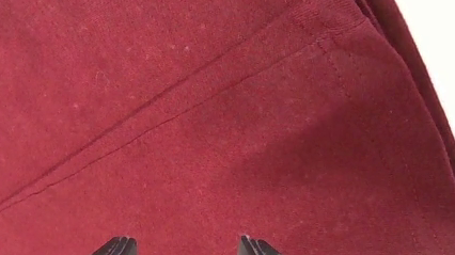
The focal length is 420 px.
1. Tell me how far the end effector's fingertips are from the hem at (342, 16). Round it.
4 in
